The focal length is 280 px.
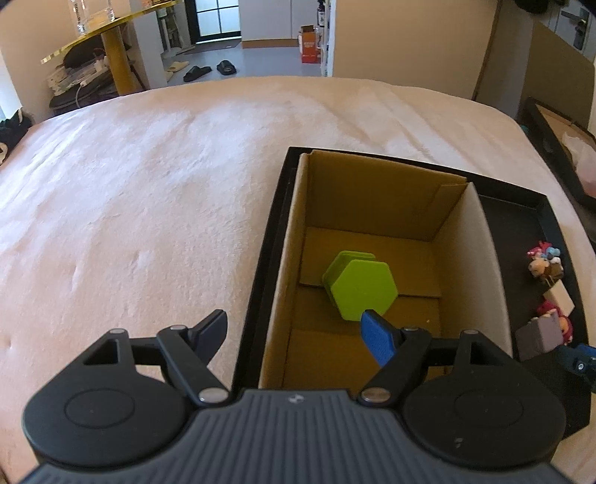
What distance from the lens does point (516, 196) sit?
0.315 m

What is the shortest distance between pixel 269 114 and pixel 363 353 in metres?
0.420

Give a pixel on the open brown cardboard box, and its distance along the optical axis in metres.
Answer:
(380,197), 0.242 metres

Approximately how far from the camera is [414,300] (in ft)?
0.809

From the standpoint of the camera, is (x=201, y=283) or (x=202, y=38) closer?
(x=201, y=283)

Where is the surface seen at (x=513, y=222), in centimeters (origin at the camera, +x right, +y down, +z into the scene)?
(31.3, -3.6, 30.6)

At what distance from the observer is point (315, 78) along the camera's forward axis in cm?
56.8

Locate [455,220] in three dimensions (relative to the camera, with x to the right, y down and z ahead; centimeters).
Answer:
(15.1, -2.6, 22.8)

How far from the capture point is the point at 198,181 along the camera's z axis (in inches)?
13.99

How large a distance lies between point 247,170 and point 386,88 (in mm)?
422

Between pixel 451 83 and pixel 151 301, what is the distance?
182.4cm

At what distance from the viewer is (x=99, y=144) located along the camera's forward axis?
18.03 inches

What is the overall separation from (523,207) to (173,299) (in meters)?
0.498

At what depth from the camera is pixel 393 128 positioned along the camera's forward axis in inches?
17.58

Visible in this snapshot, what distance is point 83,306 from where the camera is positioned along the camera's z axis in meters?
0.247

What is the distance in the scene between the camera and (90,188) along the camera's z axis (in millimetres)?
370

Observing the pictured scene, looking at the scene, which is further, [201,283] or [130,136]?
[130,136]

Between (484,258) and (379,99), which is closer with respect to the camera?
(484,258)
